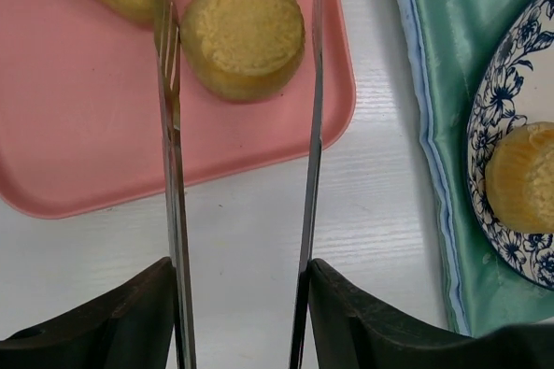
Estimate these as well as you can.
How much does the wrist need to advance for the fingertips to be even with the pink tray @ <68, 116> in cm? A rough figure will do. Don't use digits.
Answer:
Ten centimetres
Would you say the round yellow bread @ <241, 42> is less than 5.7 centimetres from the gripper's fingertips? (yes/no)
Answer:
No
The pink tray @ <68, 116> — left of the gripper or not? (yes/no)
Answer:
Yes
